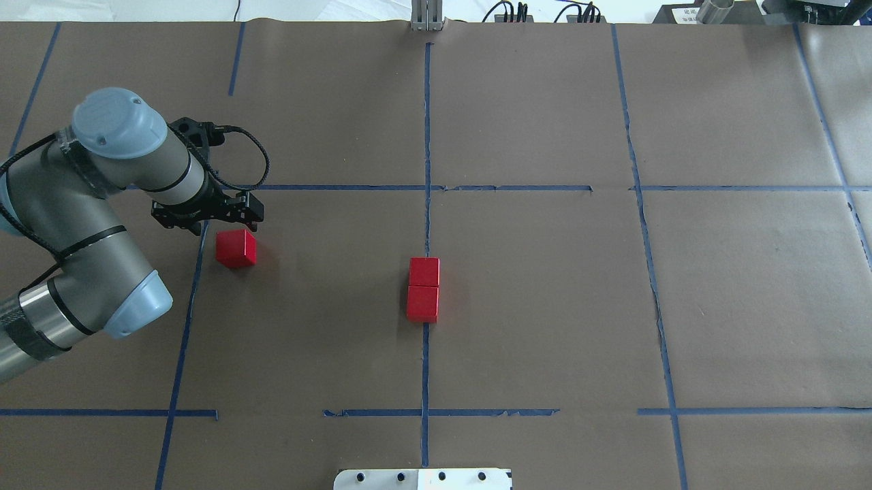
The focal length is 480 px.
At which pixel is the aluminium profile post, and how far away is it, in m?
(426, 15), 0.992 m
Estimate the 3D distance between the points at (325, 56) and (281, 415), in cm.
71.5
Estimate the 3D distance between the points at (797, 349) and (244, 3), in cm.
139.5
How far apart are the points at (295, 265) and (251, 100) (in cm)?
37.2
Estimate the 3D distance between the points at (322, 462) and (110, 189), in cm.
48.2
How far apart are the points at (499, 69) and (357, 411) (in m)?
0.720
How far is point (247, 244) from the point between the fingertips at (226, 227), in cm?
4.4
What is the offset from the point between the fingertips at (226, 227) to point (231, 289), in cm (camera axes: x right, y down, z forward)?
-0.6, 10.6, 3.2
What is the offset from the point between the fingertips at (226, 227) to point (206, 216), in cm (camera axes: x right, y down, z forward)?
2.5, -1.1, -12.0
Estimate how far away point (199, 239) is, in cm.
85.4
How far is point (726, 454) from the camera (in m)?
0.738
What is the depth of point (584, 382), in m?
0.776
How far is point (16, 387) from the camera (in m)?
0.762
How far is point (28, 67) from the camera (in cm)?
98.2
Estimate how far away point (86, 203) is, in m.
0.511
